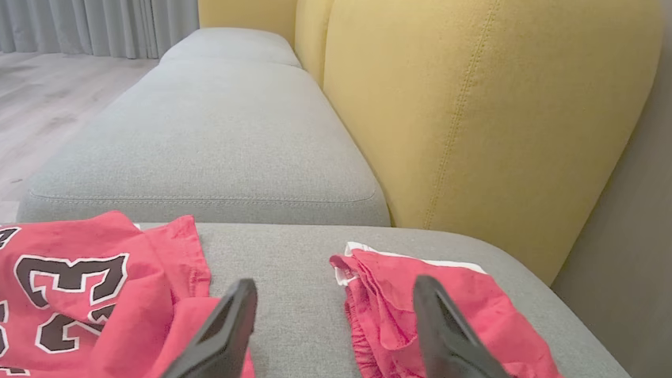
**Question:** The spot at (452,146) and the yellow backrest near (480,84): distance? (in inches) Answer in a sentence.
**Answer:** The yellow backrest near (480,84) lies at a distance from the spot at (452,146) of about 3.3in.

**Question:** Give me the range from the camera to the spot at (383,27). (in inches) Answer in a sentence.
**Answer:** Measured from the camera, the spot at (383,27) is 32.9in away.

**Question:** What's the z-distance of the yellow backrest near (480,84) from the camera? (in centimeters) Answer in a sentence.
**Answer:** The range from the camera to the yellow backrest near (480,84) is 52.4cm.

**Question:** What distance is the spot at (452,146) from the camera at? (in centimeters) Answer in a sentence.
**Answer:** The spot at (452,146) lies at roughly 56.1cm from the camera.

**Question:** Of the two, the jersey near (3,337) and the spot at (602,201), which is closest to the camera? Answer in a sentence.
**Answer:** Checking the jersey near (3,337) against the spot at (602,201), the one with less depth is the jersey near (3,337).

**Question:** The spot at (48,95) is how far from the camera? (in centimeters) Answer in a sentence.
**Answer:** The spot at (48,95) is at a depth of 215.4cm.

